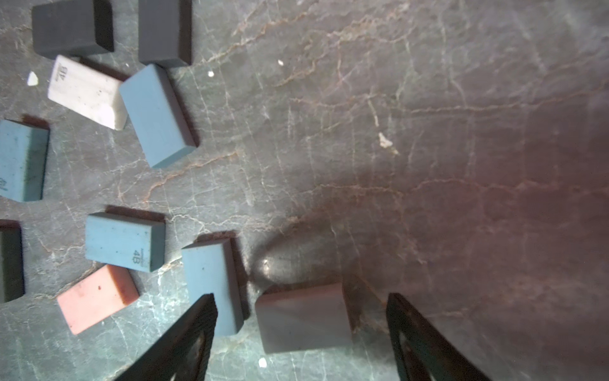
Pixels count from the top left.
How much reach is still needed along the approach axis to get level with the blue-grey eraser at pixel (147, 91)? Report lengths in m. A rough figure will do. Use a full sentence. Along where the gripper points, the separation between its tips and the blue-grey eraser at pixel (147, 91) is 0.06 meters.
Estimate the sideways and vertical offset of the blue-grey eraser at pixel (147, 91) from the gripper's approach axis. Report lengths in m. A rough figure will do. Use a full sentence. To line the gripper up with the blue-grey eraser at pixel (147, 91) in its own frame, it should move 0.08 meters to the left and 0.08 meters up.
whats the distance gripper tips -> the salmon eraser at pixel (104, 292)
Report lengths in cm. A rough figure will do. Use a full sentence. The gap from the gripper tips to the salmon eraser at pixel (104, 292) is around 12 centimeters.
